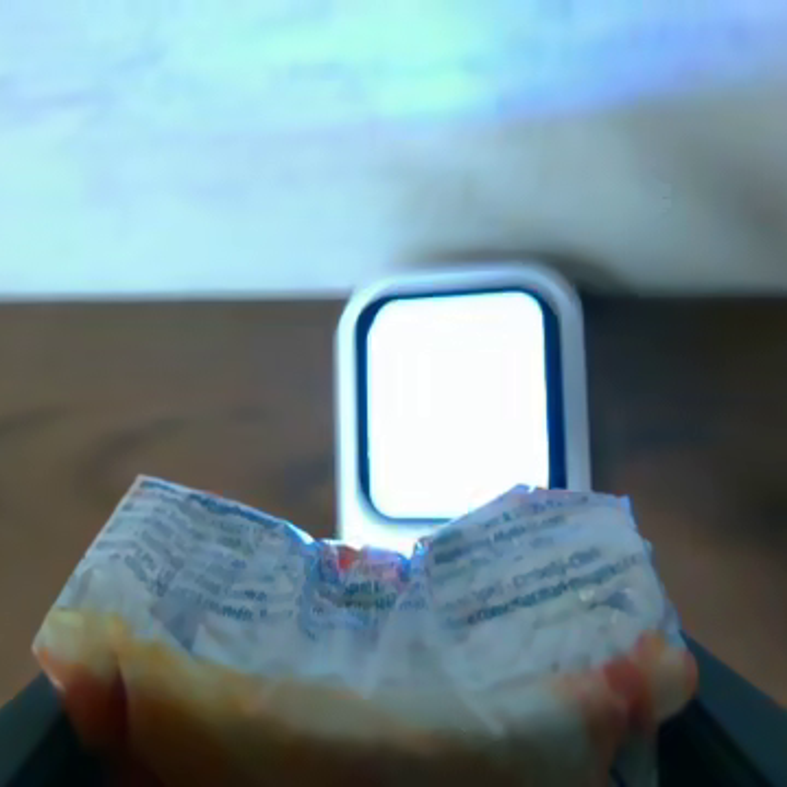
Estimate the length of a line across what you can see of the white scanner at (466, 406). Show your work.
Actual span ≈ 8.7 cm
Edges: (335, 411), (586, 402)
Apparent span = √((586 − 335)² + (411 − 402)²) = 251 px
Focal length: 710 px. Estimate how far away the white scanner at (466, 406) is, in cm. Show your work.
Distance from the camera = focal length × actual span / apparent span = 710 × 8.7 / 251 = 24.6 cm
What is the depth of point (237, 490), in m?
0.346
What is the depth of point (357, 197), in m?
0.296
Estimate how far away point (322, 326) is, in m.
0.372
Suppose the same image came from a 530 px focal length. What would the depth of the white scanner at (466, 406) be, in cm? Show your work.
Distance from the camera = focal length × actual span / apparent span = 530 × 8.7 / 251 = 18.4 cm
